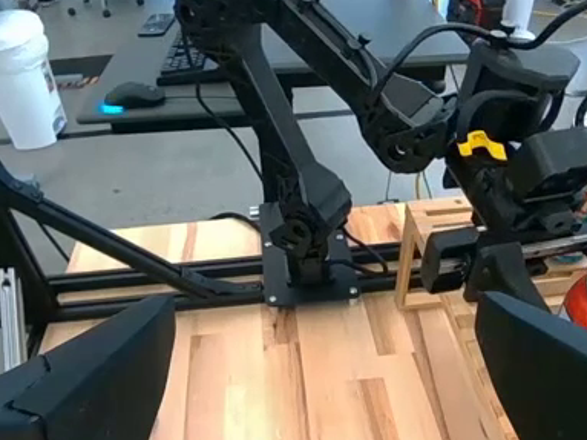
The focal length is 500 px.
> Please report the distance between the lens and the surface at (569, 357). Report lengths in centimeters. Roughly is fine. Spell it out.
eight centimetres
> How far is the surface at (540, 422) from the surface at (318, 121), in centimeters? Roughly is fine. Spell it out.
two hundred sixty centimetres
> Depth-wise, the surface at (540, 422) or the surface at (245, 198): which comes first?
the surface at (540, 422)
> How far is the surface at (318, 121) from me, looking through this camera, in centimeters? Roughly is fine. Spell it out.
two hundred sixty-three centimetres
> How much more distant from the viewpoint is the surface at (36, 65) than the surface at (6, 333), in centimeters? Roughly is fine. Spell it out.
one hundred seventy-five centimetres
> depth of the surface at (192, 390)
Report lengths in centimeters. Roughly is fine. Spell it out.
fifty-seven centimetres
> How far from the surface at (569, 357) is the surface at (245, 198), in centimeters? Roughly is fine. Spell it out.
two hundred six centimetres
